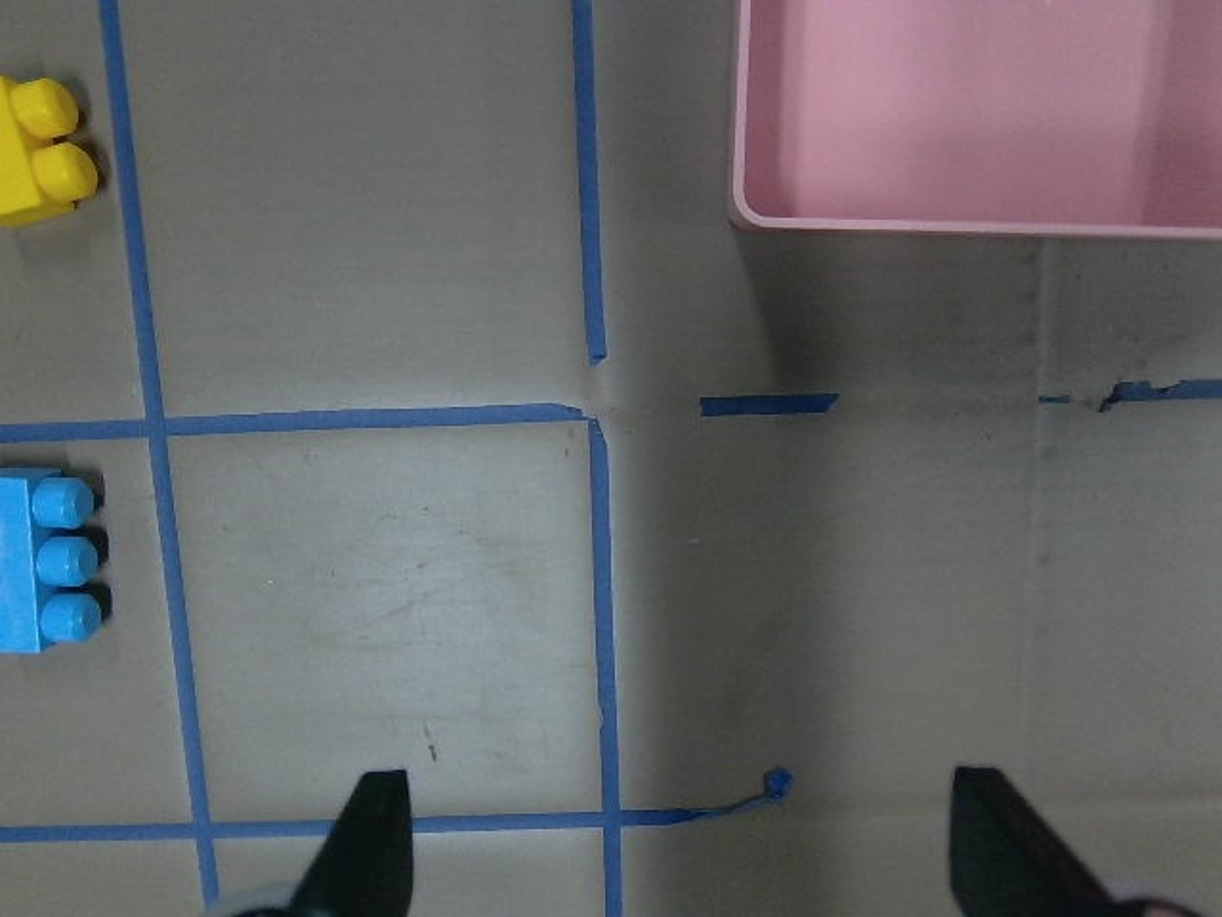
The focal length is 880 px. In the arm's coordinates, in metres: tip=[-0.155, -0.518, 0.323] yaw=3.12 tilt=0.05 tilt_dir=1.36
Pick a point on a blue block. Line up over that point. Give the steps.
Blue block: at (48, 562)
Going straight down, the gripper lands at: (644, 472)
Gap right in the picture ≈ -0.318 m
Gap up in the picture ≈ -0.041 m
Picture right, in the arm's axes = (cos(yaw), sin(yaw)) = (cos(3.12), sin(3.12)) = (-1.000, 0.022)
Picture up, in the arm's axes = (-sin(yaw), cos(yaw)) = (-0.022, -1.000)
Move = gap right * picture right + gap up * picture up = -0.318 * (-1.000, 0.022) + (-0.041) * (-0.022, -1.000) = (0.319, 0.034) m
New position = tip + move = (-0.155, -0.518) + (0.319, 0.034) = (0.164, -0.484) m
Length of the move = sqrt(0.319^2 + 0.034^2) = 0.321 m
Lined up to begin with (within 0.02 m)? 0.321 >= 0.02, so no
